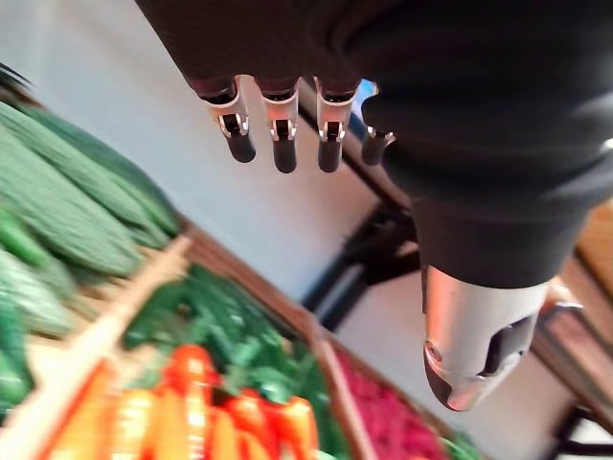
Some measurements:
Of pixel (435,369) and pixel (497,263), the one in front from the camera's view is pixel (497,263).
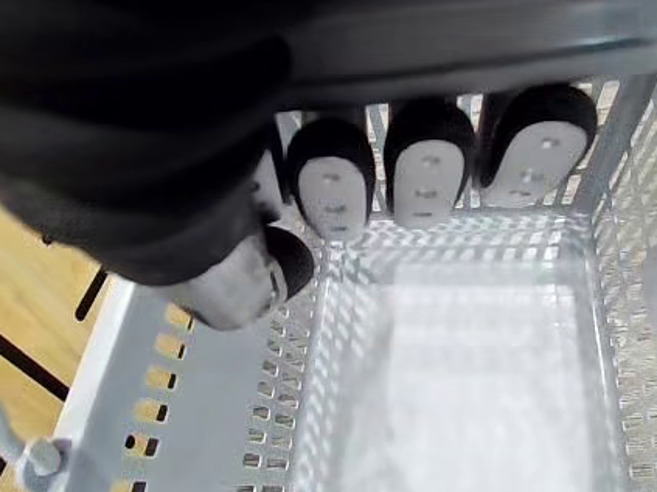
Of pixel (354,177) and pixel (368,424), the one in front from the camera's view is pixel (354,177).
